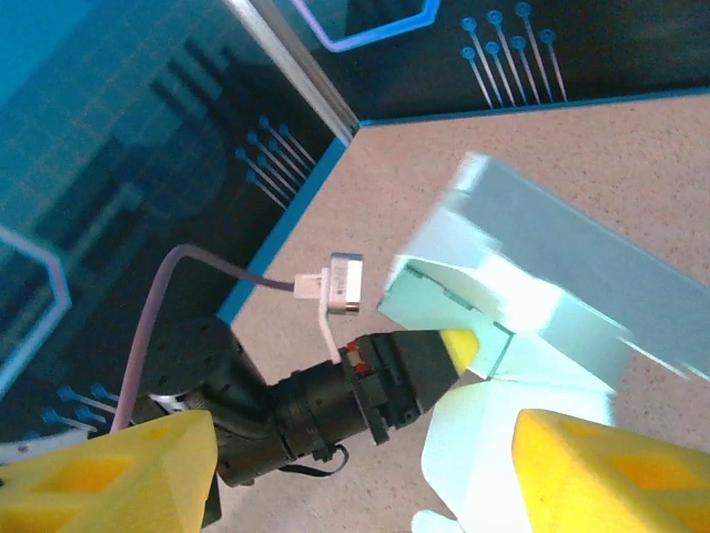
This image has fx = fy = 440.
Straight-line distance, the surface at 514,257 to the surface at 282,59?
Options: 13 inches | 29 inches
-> 29 inches
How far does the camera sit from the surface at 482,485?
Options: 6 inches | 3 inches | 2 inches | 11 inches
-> 11 inches
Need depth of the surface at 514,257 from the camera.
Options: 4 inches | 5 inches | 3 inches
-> 5 inches
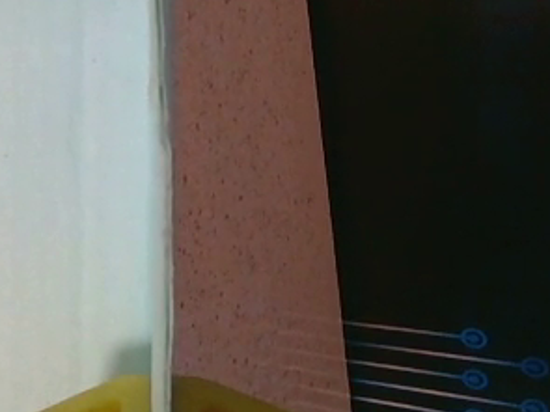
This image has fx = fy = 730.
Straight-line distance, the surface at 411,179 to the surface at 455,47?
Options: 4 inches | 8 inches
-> 4 inches
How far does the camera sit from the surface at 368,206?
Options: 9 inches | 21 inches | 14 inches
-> 21 inches
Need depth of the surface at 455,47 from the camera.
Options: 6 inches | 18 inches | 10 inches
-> 18 inches
